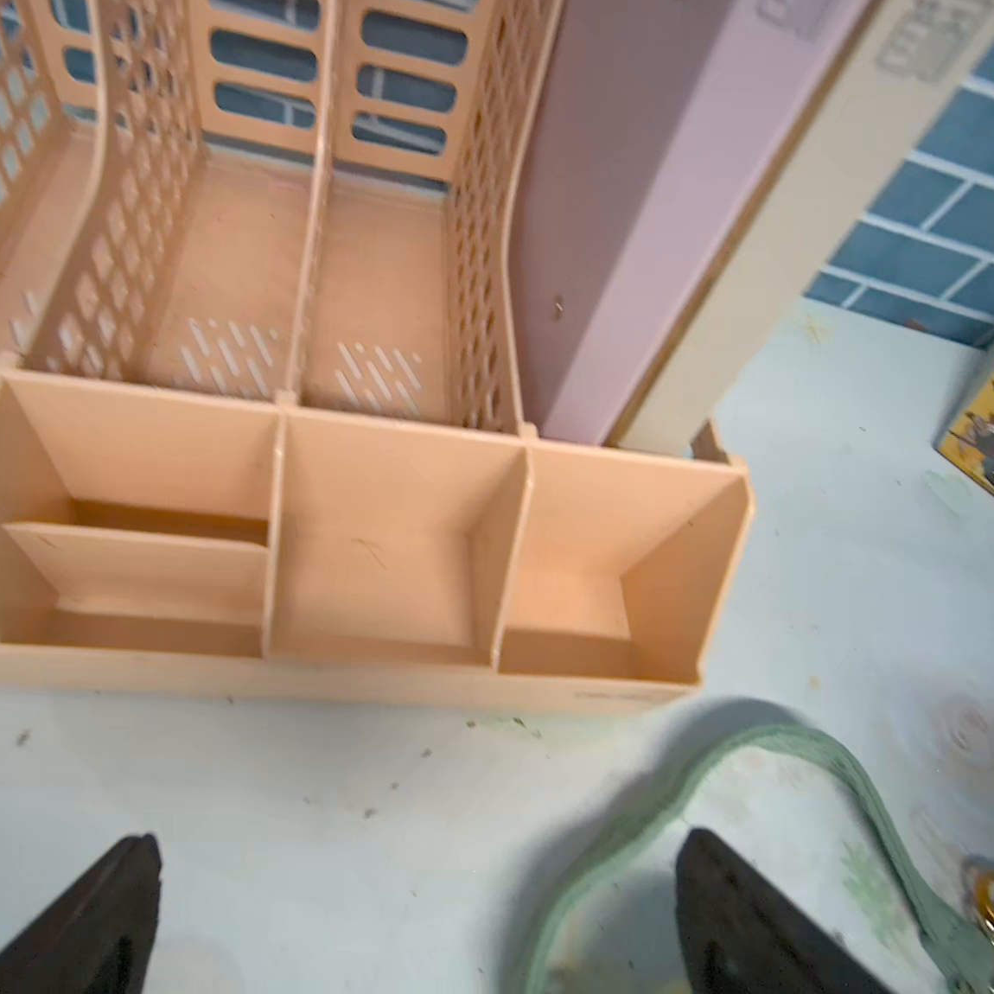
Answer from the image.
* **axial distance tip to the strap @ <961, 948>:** 76 mm.
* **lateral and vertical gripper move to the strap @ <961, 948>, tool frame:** Right by 227 mm / down by 171 mm.
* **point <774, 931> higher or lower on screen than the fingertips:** Lower.
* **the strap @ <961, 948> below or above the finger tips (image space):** Below.
